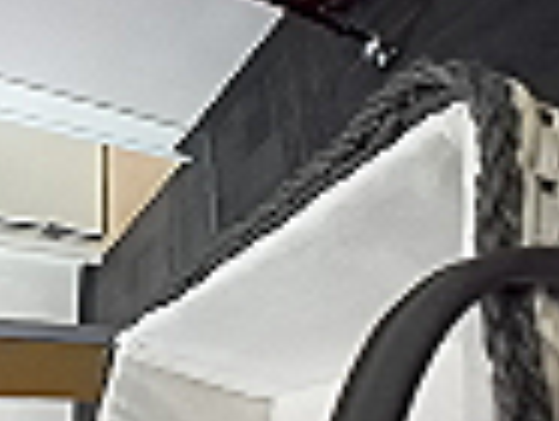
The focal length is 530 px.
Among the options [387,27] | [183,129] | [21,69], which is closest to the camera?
[387,27]

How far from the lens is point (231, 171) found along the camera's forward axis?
2177 millimetres

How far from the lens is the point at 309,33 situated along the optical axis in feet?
6.111

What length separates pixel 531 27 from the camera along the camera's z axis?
46.11 inches

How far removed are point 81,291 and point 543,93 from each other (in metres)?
2.884

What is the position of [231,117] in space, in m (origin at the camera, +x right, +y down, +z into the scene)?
(-0.210, -0.399, 2.260)

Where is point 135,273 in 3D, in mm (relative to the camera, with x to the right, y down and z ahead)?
(-800, 349, 2840)

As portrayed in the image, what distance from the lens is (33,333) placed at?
1.482 meters

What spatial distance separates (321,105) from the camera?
1736mm

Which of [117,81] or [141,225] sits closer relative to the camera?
[117,81]

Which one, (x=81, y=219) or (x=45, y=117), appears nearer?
(x=45, y=117)

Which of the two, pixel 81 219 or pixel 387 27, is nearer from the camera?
pixel 387 27

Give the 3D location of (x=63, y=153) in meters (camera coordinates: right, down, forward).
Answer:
(-1.254, -0.332, 2.953)

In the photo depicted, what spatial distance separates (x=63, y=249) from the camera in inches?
125.60

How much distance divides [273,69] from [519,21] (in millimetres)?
998

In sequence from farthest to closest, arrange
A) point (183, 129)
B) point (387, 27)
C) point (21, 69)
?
point (183, 129), point (21, 69), point (387, 27)

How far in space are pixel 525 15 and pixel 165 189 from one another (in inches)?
75.02

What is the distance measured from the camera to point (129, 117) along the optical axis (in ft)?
7.073

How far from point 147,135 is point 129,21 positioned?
1.927ft

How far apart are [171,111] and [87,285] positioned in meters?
1.637

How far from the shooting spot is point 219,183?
2244mm

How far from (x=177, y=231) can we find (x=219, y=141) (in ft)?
1.642

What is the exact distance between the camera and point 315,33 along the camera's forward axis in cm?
182.5
